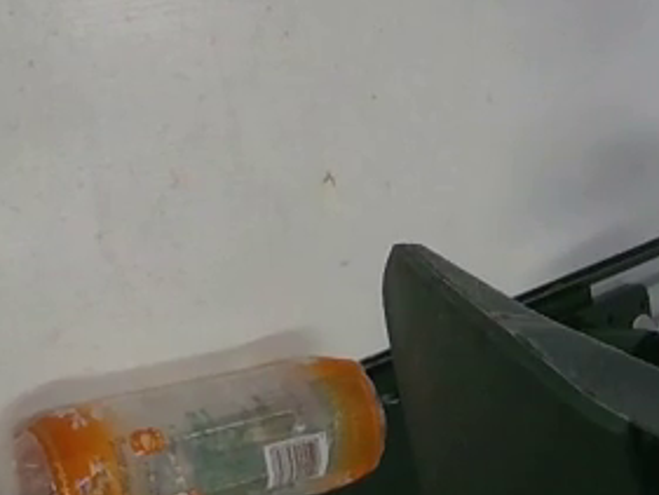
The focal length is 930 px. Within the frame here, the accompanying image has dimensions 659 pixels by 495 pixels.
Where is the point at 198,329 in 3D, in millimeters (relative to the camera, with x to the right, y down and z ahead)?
(-68, 42, 476)

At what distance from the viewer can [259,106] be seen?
19.62 inches

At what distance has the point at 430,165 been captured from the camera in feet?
1.923

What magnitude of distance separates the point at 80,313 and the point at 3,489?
0.282 ft

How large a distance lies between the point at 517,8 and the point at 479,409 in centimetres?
56.7

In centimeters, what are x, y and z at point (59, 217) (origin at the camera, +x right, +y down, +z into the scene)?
(-12.6, -1.4, 42.2)

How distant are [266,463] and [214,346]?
0.076 m

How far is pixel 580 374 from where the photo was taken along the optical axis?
98 mm

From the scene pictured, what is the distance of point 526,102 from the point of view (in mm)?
648

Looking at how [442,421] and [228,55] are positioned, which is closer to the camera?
[442,421]

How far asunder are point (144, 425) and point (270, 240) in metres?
0.140

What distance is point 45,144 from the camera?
41.6 cm

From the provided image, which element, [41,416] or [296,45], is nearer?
[41,416]

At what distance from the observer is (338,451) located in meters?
0.457

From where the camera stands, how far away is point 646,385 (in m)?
0.097

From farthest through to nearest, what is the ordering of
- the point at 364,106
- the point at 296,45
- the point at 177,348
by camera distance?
the point at 364,106 → the point at 296,45 → the point at 177,348

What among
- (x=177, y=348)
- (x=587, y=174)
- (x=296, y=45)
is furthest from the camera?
(x=587, y=174)

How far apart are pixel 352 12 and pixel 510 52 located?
14.1cm

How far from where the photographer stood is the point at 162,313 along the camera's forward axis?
462 mm

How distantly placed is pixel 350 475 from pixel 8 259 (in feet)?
0.642

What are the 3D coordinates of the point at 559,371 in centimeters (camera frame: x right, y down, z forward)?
(2.2, 1.2, 9.8)

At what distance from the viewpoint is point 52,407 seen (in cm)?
42.4
